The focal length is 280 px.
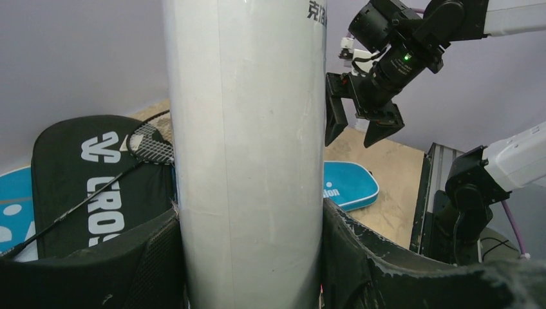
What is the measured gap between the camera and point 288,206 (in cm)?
9.1

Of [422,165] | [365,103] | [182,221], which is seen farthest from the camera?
[422,165]

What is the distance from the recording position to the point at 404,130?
0.730m

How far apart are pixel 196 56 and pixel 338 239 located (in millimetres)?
77

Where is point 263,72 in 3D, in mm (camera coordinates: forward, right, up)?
(80, -4, 25)

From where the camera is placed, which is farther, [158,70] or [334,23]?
[158,70]

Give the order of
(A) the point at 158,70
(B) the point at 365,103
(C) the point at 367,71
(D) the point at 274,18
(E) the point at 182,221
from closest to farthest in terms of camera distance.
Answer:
(D) the point at 274,18 < (E) the point at 182,221 < (B) the point at 365,103 < (C) the point at 367,71 < (A) the point at 158,70

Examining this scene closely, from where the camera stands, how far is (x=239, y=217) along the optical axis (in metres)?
0.087

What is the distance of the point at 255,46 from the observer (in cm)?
7.8

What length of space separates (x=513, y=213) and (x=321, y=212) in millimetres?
617

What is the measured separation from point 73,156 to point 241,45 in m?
0.576

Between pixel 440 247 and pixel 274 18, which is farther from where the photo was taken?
pixel 440 247

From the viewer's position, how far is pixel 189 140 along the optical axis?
0.286 ft

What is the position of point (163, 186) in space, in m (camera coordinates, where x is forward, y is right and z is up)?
(0.483, -0.198, -0.051)

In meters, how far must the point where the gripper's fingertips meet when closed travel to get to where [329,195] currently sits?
0.366

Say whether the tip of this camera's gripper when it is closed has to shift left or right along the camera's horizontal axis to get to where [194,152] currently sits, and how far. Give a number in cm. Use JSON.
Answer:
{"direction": "left", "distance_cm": 1.8}

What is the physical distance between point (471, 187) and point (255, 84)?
0.426 metres

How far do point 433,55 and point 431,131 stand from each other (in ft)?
1.296

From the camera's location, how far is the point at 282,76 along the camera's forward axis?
0.270ft

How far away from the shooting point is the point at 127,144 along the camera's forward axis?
562 mm

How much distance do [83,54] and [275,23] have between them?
662mm

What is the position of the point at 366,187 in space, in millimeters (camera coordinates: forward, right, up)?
(516, 166, -57)

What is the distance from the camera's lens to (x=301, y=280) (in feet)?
0.323

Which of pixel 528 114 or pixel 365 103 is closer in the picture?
pixel 365 103

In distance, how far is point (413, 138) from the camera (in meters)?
0.729

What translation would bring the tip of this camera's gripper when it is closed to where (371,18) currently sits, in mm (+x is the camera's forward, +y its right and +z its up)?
(227, 137, 213)

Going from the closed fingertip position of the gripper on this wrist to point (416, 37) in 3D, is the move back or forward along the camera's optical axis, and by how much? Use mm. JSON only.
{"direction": "forward", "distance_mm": 197}
